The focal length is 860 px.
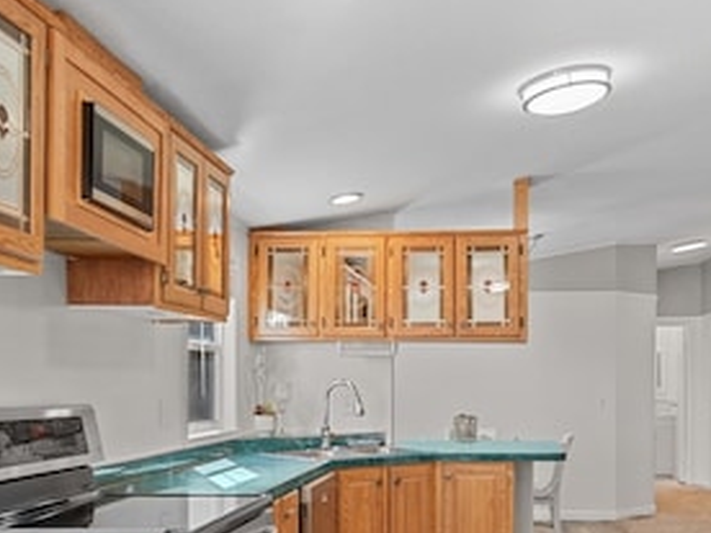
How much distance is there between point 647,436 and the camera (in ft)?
25.4

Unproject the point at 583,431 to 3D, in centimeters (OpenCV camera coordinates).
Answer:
(209, 151, 764)

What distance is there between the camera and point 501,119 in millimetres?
3960

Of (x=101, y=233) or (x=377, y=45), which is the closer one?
(x=101, y=233)

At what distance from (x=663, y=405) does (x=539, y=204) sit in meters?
5.77

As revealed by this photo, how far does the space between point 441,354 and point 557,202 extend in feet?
7.16

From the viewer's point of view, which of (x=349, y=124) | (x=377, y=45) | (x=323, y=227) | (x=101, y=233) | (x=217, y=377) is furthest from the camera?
(x=323, y=227)

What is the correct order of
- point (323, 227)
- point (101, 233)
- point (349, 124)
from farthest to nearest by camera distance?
point (323, 227) > point (349, 124) > point (101, 233)

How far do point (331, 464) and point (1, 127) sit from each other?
92.4 inches

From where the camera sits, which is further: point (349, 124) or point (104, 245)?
point (349, 124)

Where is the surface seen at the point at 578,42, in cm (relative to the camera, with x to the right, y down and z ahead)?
(81, -79, 317)

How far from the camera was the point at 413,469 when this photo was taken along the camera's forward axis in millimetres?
4324

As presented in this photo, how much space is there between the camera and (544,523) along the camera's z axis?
7272 millimetres

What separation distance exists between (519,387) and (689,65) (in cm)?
461

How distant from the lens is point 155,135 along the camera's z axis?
2929mm

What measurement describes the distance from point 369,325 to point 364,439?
2.21ft

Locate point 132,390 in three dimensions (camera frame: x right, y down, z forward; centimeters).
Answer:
(-88, 51, 352)

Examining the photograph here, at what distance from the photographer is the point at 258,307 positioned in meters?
5.04

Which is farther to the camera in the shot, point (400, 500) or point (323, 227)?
point (323, 227)

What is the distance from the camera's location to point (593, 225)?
272 inches

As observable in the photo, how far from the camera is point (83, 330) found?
3.11 metres

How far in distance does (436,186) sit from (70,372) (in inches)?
106

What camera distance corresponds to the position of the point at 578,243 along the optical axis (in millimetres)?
7640
